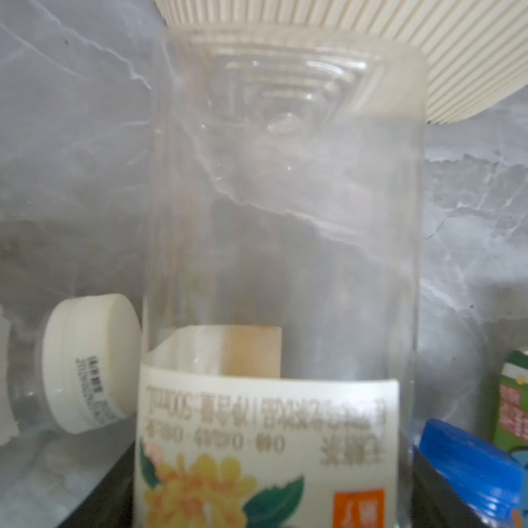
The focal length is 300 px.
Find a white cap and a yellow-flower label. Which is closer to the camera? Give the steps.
White cap: at (93, 336), depth ≈ 8.6 cm
Yellow-flower label: at (258, 453), depth ≈ 5.4 cm
Depths: 5.4 < 8.6
Answer: yellow-flower label
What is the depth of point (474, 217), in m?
0.15
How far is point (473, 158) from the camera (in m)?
0.16
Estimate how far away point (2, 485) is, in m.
0.11
